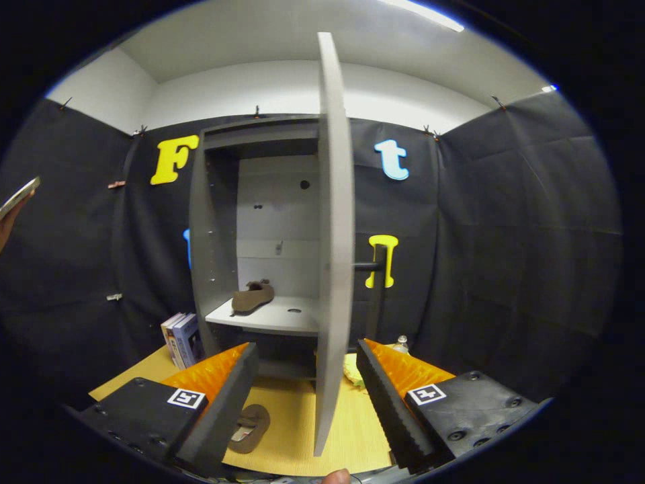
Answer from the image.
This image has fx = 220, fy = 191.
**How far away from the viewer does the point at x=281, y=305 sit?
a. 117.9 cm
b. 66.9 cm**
b

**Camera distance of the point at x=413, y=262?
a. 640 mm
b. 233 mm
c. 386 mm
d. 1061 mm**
d

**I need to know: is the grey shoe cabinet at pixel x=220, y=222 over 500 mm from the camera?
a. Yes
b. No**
a

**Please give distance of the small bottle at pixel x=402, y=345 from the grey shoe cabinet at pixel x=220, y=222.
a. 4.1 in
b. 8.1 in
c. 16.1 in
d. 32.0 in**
d

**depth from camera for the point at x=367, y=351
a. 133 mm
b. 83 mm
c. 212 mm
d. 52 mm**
a

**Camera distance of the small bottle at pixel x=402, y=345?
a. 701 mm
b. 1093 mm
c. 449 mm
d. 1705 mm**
a

